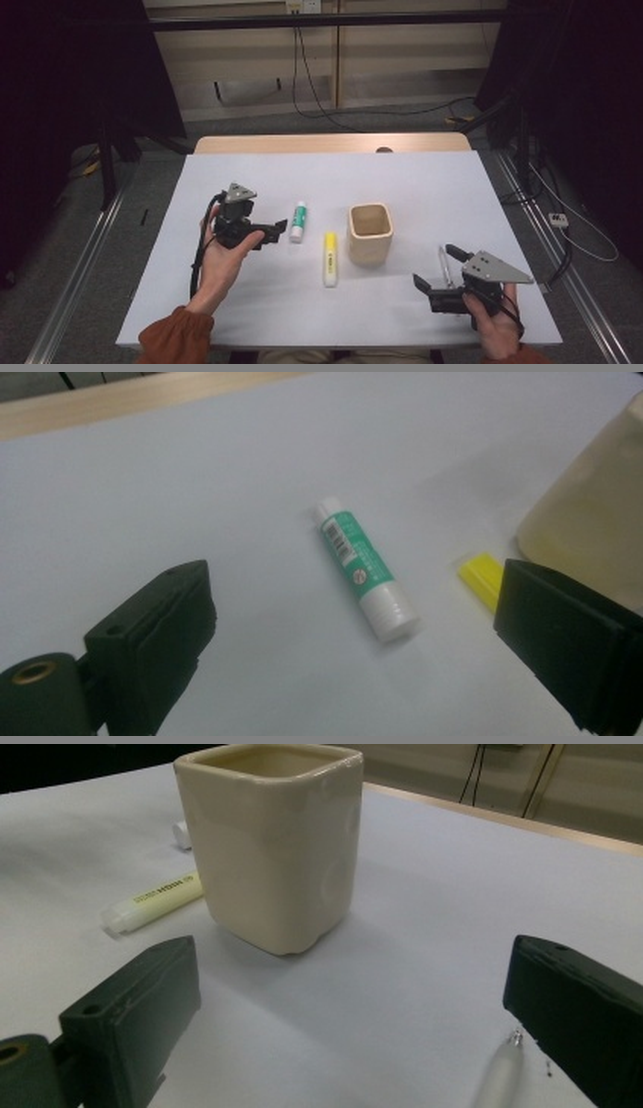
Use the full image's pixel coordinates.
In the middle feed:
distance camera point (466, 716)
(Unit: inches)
I'd estimate 6.7 inches.
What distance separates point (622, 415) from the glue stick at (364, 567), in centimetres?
Estimated: 14.4 centimetres.
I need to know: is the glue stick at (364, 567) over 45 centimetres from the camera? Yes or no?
No
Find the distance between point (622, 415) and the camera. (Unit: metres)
The depth is 0.156 metres.
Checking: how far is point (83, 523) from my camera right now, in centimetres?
Roughly 21.9 centimetres.
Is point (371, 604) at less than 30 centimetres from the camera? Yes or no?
Yes
